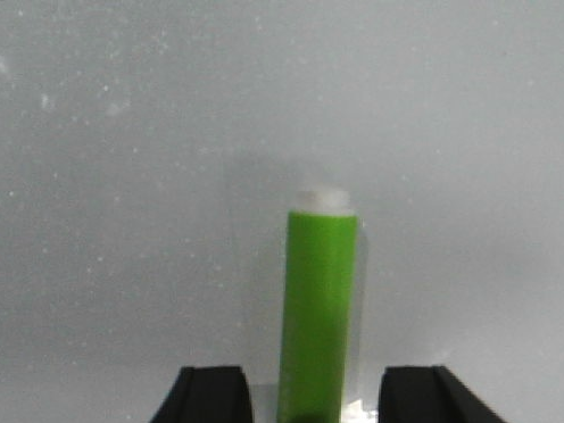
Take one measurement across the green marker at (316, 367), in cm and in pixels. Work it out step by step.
True size ≈ 1.5 cm
Edge pixels: (281, 366), (343, 369)
Apparent size = √((343 - 281)² + (369 - 366)²) = 62 px
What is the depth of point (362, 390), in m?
0.145
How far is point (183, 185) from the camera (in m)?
0.137
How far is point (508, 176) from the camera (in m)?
0.140
